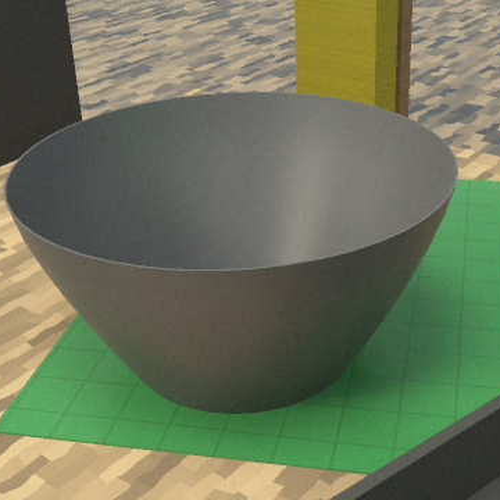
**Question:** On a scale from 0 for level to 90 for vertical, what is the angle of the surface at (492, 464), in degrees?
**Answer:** 90°.

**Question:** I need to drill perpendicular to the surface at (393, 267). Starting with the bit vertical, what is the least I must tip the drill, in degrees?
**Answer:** 70°.

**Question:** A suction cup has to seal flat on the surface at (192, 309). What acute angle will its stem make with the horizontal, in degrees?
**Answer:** 20°.

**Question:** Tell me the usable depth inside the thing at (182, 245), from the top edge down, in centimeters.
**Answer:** 10.4 centimeters.

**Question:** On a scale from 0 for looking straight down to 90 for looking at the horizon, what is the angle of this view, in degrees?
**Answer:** 62°.

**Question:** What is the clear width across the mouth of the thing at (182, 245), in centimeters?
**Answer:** 21.3 centimeters.

